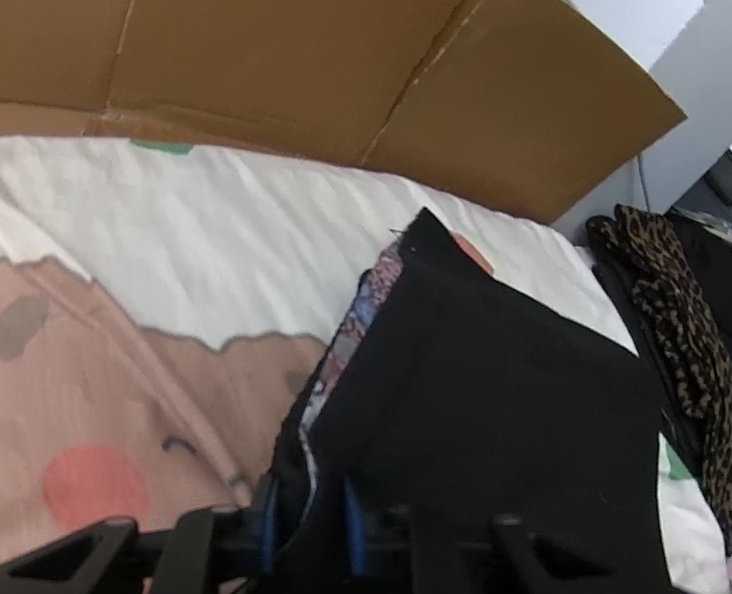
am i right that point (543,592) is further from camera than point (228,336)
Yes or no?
no
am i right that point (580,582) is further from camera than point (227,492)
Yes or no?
no
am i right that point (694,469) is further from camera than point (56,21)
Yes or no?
yes
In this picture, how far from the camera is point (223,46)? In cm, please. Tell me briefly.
About 30.4 centimeters.
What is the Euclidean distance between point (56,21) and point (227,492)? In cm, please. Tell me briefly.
About 33.1 centimeters, straight-line.
